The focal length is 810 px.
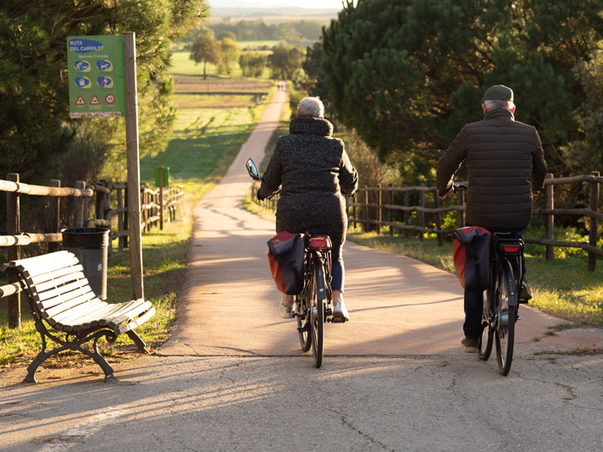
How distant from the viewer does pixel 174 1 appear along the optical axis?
13.6m

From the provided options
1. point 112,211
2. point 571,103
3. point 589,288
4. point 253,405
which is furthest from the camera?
point 571,103

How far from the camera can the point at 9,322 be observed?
7869mm

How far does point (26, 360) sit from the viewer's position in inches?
251

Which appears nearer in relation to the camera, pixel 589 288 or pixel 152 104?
pixel 589 288

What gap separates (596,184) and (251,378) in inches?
310

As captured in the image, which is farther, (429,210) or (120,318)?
(429,210)

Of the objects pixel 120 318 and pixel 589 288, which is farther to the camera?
pixel 589 288

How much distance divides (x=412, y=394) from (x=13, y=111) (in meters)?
8.66

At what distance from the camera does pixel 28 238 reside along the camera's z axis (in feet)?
25.2

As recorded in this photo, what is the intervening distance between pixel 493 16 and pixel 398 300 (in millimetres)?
13264

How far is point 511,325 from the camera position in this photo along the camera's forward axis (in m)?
5.35

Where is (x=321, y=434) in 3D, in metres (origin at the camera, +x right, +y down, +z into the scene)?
(0.11, 1.12, 4.37)

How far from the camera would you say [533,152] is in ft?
19.1

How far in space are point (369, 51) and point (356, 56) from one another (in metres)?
0.47

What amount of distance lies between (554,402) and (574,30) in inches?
632

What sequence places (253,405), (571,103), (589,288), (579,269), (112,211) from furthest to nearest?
1. (571,103)
2. (112,211)
3. (579,269)
4. (589,288)
5. (253,405)

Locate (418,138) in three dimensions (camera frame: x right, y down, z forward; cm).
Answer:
(314, -235, 2170)

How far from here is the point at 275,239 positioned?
19.7ft

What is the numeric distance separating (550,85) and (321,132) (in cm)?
1371

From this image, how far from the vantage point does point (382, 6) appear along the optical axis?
76.4 feet

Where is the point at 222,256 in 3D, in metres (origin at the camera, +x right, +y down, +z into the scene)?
(-1.42, 0.55, 14.59)

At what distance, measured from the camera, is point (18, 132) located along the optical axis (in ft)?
40.9
